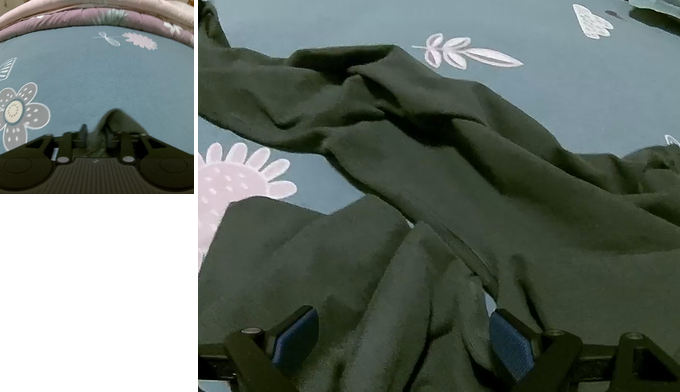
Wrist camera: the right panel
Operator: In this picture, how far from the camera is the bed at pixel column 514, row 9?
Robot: 48.9 centimeters
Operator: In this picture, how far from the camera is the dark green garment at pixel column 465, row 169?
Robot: 27.7 centimeters
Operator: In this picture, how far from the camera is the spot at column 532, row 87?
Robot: 36.3 centimeters
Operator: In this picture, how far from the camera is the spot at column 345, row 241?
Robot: 21.5 centimeters
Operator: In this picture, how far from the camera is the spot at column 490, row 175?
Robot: 26.4 centimeters
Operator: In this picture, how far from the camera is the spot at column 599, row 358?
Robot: 7.9 centimeters
